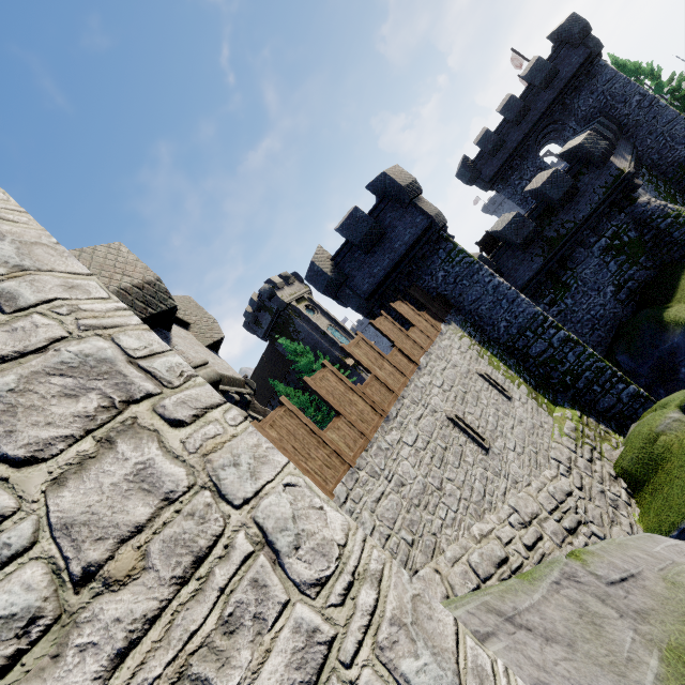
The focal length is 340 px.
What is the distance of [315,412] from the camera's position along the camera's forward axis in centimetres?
4150

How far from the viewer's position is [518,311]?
51.5 ft

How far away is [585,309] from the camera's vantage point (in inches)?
784

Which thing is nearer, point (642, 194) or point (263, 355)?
point (642, 194)

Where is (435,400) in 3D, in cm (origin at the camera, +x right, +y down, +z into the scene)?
(285, 180, 1055)

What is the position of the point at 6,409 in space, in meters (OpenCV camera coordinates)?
(-1.67, 0.33, 1.70)

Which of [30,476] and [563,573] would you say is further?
[563,573]

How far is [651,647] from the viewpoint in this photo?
3.98 m

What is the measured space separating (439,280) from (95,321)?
15.5 meters

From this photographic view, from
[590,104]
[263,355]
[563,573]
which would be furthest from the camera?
[263,355]

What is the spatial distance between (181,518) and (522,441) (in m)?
12.1

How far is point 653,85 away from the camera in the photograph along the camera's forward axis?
1373 inches

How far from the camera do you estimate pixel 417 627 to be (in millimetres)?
2014

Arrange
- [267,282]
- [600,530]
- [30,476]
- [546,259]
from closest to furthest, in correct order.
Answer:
[30,476] < [600,530] < [546,259] < [267,282]

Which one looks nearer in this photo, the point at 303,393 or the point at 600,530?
the point at 600,530

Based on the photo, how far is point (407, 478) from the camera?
800 cm

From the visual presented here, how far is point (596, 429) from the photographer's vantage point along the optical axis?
13852mm

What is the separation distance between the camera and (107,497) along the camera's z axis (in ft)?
5.47

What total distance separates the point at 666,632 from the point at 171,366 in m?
6.36

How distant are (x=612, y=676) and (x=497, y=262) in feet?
63.9

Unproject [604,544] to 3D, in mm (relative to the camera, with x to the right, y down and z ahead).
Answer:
(4313, 3325, 5645)

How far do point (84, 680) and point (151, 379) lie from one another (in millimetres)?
1402

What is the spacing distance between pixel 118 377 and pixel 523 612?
17.3 ft
